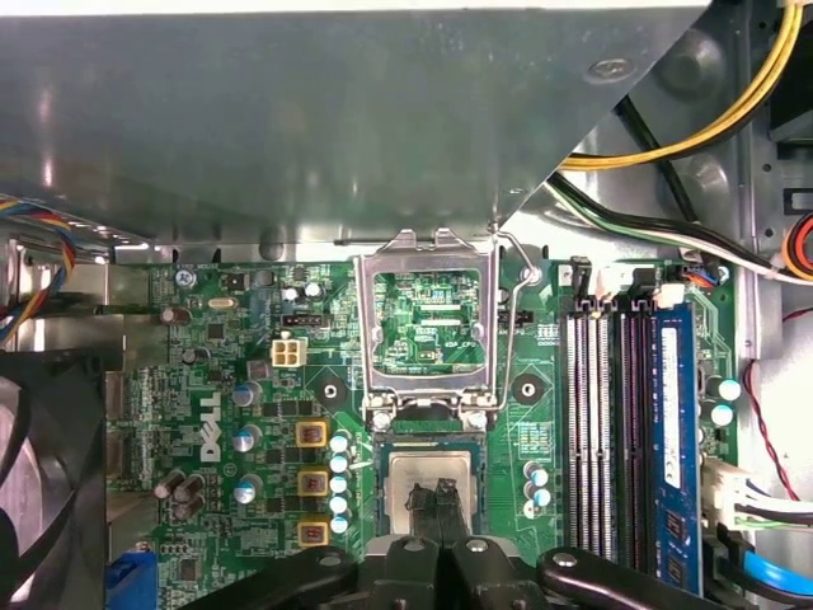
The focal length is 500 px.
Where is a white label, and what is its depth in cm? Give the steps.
Position in the image: (670, 393)
Edge pixels: (669, 328), (672, 485)
Size in the image = √((672 − 669)² + (485 − 328)²) = 157 px
Physical size ≈ 5.3 cm
Distance from the camera = focal length × physical size ÷ size in the image = 500 × 5.3 ÷ 157 = 16.9 cm
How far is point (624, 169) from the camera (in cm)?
20.4
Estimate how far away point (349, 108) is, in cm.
7.7
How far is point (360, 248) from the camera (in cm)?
19.7
